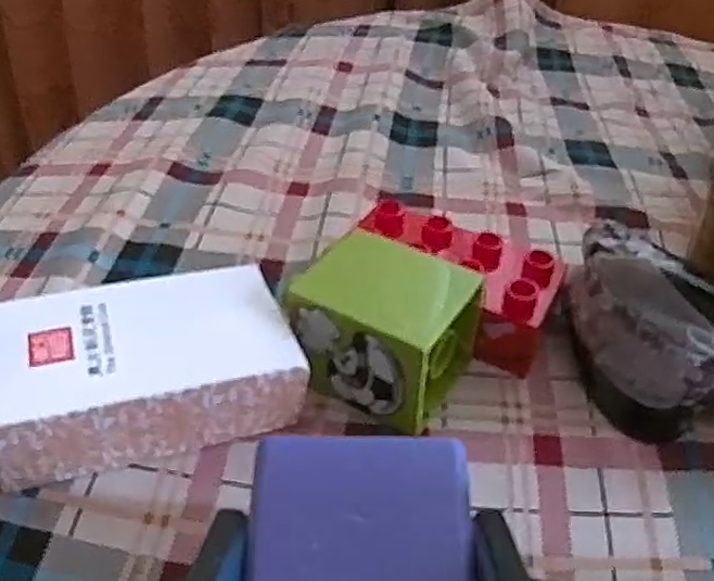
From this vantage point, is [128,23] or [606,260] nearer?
[606,260]

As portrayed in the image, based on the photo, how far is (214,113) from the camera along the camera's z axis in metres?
0.28

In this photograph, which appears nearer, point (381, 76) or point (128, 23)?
point (381, 76)

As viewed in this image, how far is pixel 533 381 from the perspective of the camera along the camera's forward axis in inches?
6.95

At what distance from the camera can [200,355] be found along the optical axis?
5.71 inches

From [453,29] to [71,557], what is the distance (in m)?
0.33

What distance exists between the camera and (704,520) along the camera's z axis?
140 millimetres

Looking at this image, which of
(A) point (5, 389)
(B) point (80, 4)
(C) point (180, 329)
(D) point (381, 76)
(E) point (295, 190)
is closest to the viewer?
(A) point (5, 389)

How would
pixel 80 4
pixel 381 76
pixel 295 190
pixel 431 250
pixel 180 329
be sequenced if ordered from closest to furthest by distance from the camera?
1. pixel 180 329
2. pixel 431 250
3. pixel 295 190
4. pixel 381 76
5. pixel 80 4

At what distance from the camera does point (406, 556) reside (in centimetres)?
10.3

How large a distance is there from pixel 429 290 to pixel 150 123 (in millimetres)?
175

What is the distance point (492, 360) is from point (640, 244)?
5.5 cm

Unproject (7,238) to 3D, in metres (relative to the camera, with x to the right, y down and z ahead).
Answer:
(-0.124, -0.021, 0.213)

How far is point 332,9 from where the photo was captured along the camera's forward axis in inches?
23.38

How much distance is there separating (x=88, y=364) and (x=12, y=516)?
4.0 centimetres

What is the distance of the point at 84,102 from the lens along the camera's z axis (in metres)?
0.86

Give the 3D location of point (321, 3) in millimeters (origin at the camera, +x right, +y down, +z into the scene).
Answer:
(-33, -275, 594)

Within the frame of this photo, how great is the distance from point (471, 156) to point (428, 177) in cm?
2.6

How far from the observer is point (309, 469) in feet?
0.37

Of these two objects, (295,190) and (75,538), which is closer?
(75,538)

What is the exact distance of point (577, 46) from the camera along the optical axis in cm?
36.7

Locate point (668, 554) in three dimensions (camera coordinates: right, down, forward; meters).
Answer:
(0.074, 0.060, 0.134)

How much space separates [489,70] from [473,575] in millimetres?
280
